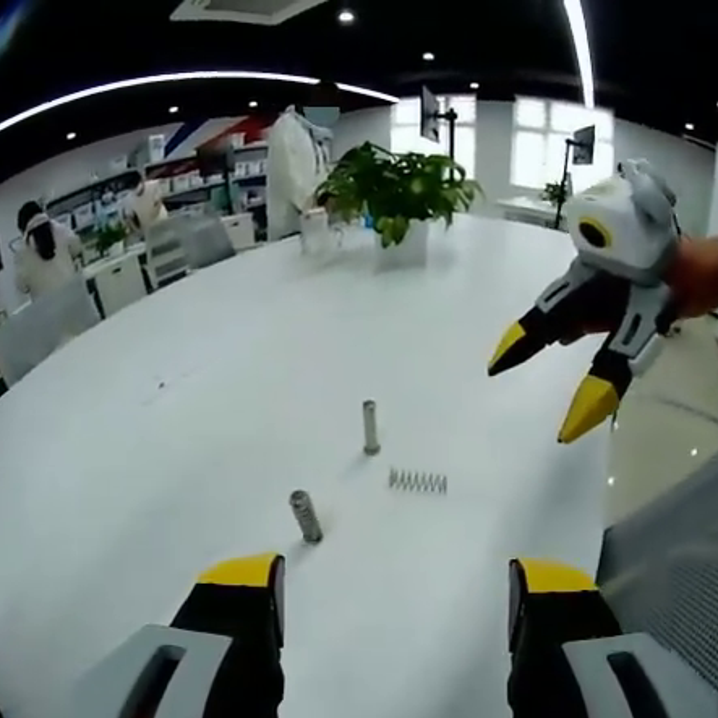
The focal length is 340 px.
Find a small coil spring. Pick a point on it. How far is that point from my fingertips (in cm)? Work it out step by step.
Where the fingertips would meet: at (412, 564), depth: about 11.6 cm
Small coil spring: at (402, 478), depth: about 30.8 cm
Forward = object depth - fingertip depth = 30.8 - 11.6 = 19.2 cm
Right of the fingertips: about -0.4 cm
Down from the fingertips: about 1.0 cm
Distance = sqrt(forward^2 + right^2 + down^2) = sqrt(19.2^2 + (-0.4)^2 + 1.0^2) = 19.2 cm
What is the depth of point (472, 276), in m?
0.772
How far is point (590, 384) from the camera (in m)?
0.193
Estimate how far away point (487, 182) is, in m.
4.538
